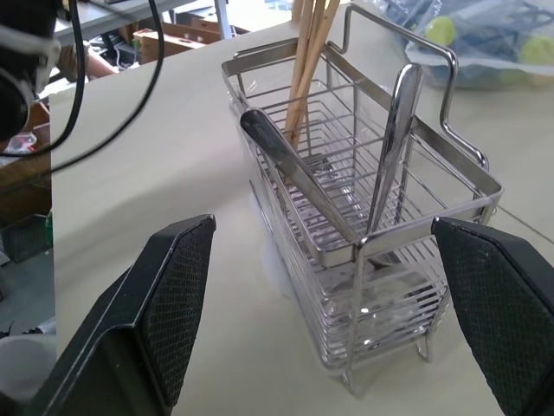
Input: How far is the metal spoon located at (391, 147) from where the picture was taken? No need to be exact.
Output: 7 in
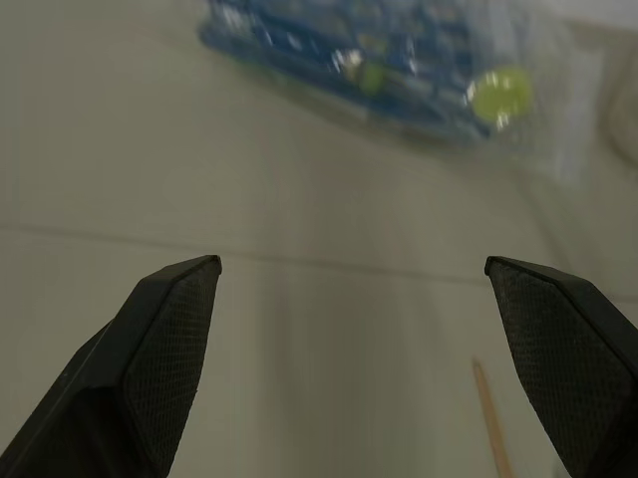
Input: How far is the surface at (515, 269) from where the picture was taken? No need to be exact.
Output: 4 in
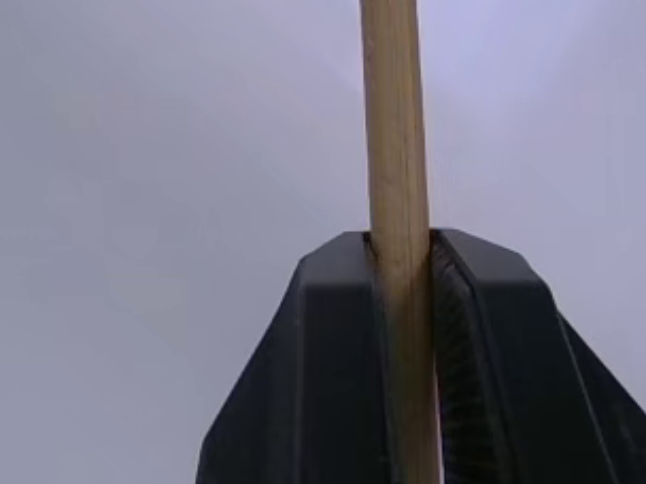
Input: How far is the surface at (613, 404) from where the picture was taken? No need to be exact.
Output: 3 in
